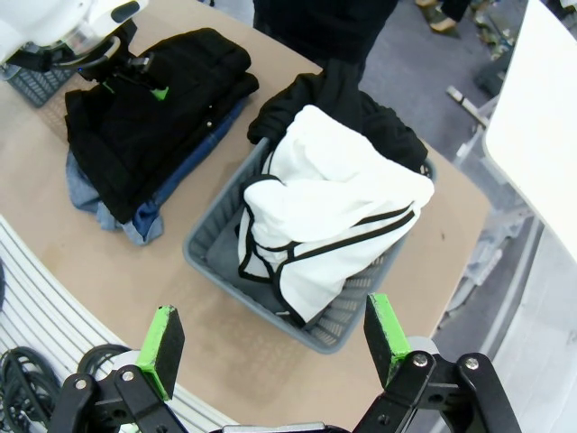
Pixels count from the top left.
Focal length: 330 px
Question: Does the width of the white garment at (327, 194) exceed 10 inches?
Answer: nope

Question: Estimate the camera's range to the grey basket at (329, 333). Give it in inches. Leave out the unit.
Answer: 16.2

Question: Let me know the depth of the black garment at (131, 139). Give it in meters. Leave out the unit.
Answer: 0.416

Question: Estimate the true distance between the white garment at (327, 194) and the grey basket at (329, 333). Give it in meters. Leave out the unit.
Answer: 0.180

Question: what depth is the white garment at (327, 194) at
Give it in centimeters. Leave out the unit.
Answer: 38.2

